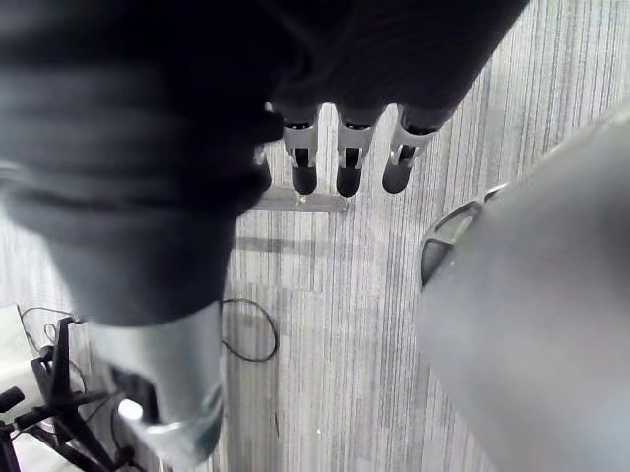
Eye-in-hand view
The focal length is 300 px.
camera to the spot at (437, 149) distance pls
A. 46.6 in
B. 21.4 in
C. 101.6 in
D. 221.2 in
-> B
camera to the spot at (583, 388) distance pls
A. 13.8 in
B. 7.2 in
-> B
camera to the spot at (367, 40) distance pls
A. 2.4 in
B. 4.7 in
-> A
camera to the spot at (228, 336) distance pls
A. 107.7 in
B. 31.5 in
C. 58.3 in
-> B
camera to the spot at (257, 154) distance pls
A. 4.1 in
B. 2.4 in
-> B
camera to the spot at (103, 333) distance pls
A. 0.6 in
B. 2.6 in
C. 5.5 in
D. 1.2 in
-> B
